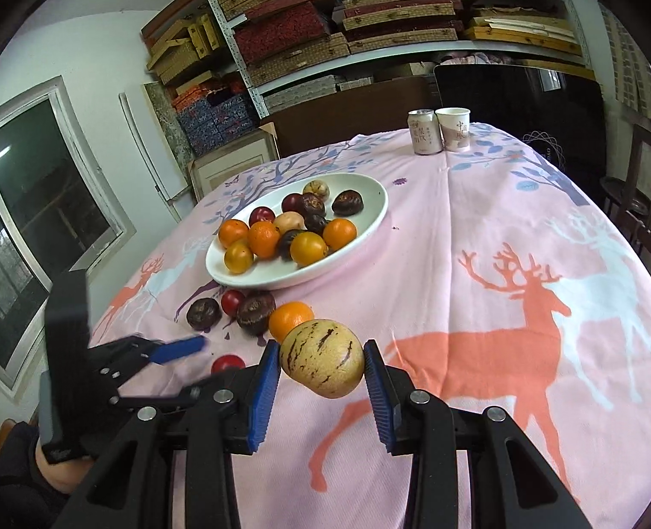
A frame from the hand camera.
Looking at the striped yellow fruit at x=322, y=359 and the surface at x=356, y=291, the camera sits closer to the striped yellow fruit at x=322, y=359.
Looking through the camera, the surface at x=386, y=257 is about eleven inches away.
The range from the camera to the surface at x=281, y=443 is six inches.
distance from the striped yellow fruit at x=322, y=359 to the surface at x=236, y=289 is roughly eight inches
Of the surface at x=236, y=289 and the surface at x=120, y=231, nearest the camera position is the surface at x=236, y=289.
In this photo, of the surface at x=298, y=477 and the surface at x=222, y=113, the more distant one is the surface at x=222, y=113.
The Euclidean distance from the surface at x=298, y=477 to the surface at x=222, y=113 measures sixty-nine inches.
